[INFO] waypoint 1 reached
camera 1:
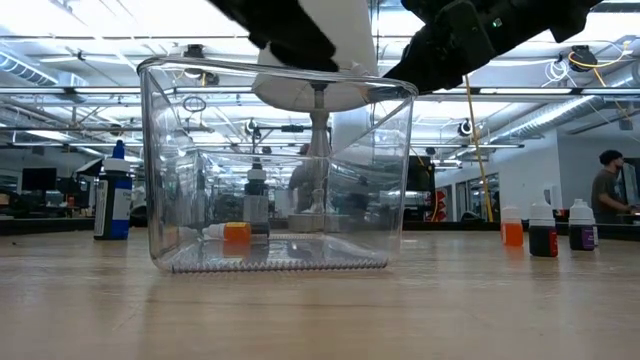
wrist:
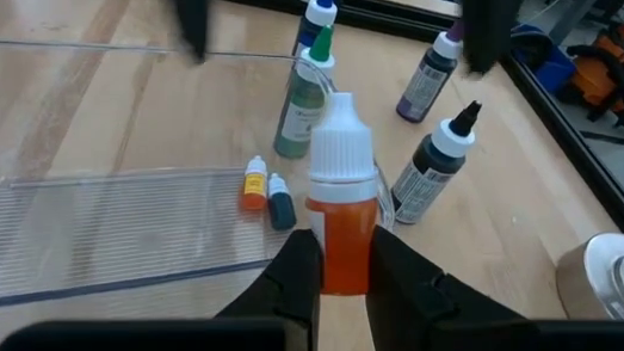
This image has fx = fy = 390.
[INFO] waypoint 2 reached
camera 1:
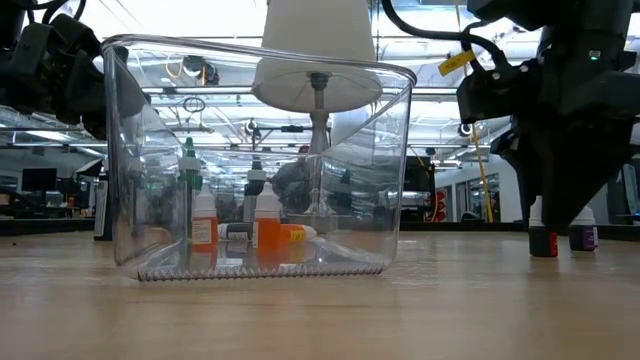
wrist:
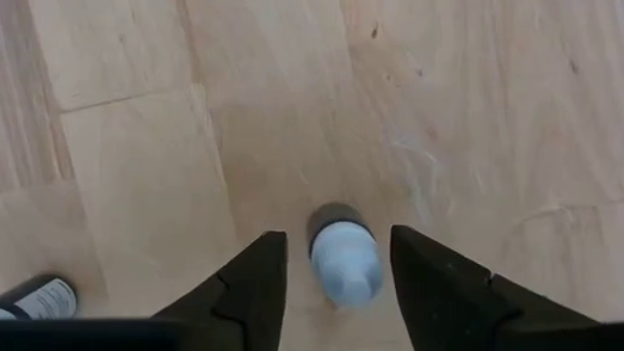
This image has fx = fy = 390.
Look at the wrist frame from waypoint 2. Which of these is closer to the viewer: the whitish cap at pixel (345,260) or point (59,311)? The nearer one is the whitish cap at pixel (345,260).
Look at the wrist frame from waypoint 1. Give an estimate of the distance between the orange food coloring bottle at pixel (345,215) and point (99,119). My estimate is 30.1 centimetres.
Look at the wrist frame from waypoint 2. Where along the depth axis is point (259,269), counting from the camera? Depth: 7.6 centimetres.
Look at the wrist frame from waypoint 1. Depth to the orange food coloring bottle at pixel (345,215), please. 9.5 centimetres, roughly.
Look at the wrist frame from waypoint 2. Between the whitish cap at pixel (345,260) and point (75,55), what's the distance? I'd say 10.5 centimetres.
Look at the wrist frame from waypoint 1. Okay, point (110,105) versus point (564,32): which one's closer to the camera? Point (110,105) is nearer.
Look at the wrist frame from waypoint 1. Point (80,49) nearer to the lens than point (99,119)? no
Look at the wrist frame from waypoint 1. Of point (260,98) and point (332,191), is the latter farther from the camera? no
